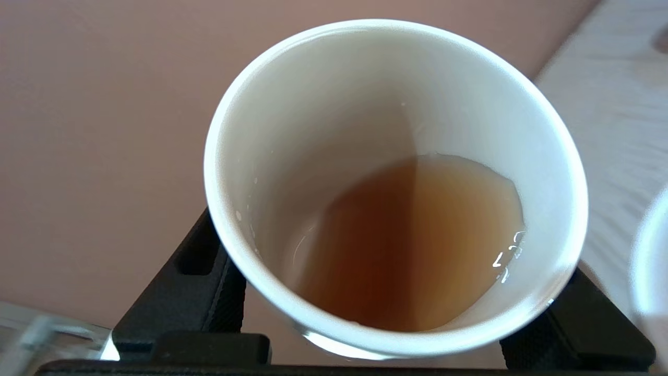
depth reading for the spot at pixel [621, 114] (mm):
234
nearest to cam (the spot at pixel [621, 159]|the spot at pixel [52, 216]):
spot at pixel [621, 159]
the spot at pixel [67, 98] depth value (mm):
261
